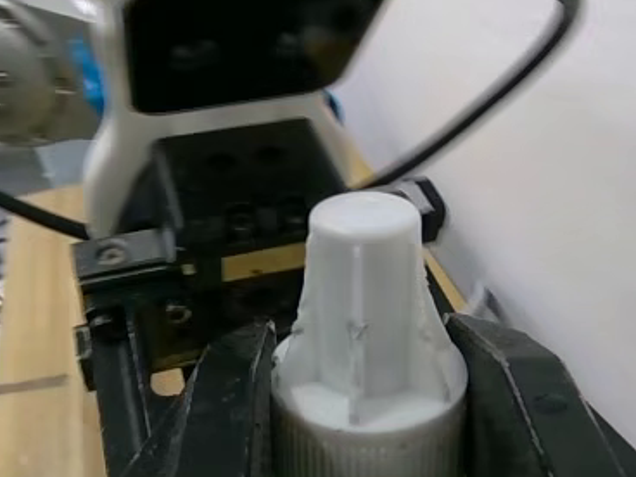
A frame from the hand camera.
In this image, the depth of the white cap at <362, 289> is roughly 79 millimeters.
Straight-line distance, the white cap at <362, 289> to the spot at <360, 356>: 8 millimeters.
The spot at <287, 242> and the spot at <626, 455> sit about 79 millimeters from each other.
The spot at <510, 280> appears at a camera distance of 427 millimeters.
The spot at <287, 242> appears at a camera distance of 134 millimeters.
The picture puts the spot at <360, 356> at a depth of 81 millimeters.
